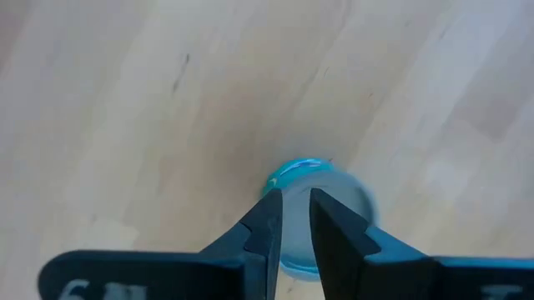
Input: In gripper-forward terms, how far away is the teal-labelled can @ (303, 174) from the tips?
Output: 0.051 meters
